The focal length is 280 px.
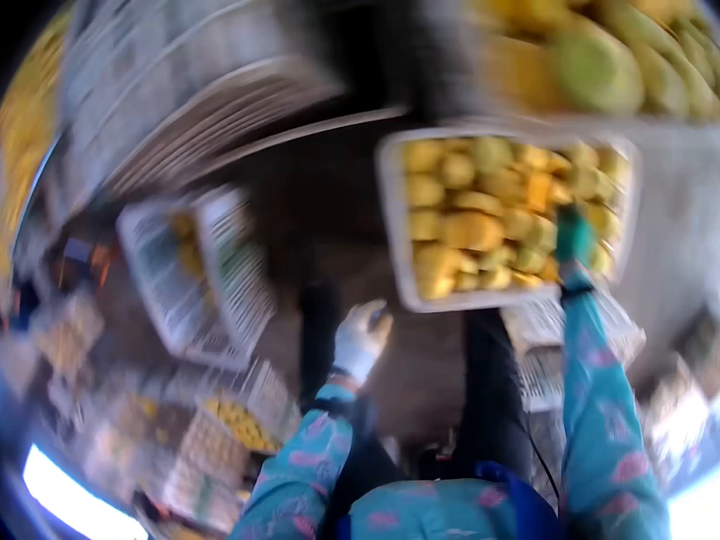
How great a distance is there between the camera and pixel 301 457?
309mm

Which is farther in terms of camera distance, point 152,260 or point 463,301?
point 152,260

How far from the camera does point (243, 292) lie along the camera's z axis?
0.755 meters

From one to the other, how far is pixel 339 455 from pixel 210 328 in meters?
0.769

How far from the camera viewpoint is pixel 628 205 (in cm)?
36.3

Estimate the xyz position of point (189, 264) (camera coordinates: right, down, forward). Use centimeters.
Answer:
(-60.2, -2.4, 84.2)

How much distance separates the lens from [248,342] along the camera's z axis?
793mm

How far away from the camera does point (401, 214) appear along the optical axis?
467 millimetres

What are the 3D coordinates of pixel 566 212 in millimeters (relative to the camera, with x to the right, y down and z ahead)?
(320, -95, 338)

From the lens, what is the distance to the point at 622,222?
0.389 m

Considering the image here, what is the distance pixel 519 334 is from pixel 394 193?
0.494 metres

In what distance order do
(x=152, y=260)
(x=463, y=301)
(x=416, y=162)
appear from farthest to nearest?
(x=152, y=260), (x=463, y=301), (x=416, y=162)

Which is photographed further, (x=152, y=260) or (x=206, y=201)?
(x=152, y=260)

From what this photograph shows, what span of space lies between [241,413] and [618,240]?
1.412m

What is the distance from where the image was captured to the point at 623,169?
1.100 feet

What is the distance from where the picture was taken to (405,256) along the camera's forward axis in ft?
1.667

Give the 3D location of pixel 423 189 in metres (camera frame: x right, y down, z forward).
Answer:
(0.106, -0.137, 0.445)

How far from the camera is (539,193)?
1.340 ft

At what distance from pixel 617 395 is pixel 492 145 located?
41.2 centimetres

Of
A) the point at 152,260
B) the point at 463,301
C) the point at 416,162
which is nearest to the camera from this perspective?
the point at 416,162

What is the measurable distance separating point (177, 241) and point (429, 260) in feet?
2.619

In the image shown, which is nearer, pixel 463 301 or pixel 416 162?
pixel 416 162

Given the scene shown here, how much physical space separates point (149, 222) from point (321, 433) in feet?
2.578
